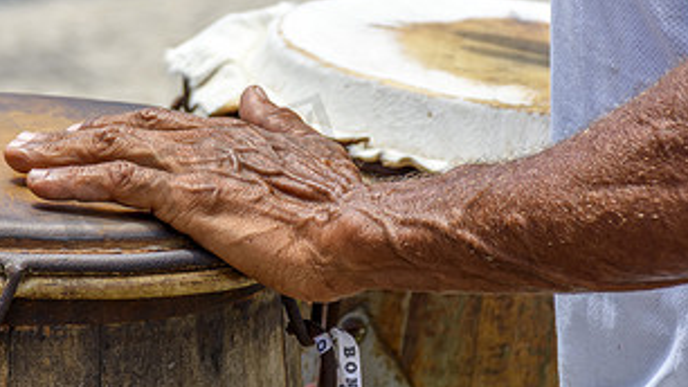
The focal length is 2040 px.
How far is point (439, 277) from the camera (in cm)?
104.2
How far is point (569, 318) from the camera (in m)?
1.223
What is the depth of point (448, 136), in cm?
132.9
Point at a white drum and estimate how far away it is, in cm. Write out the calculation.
Position in the image: (387, 73)
Edge pixels: (167, 59), (545, 86)
Size in pixels = √((545 − 167)² + (86 − 59)²) = 379 px
True size ≈ 26.4 cm
Depth = focal length × true size / size in pixels = 2040 × 26.4 / 379 = 142.1 cm
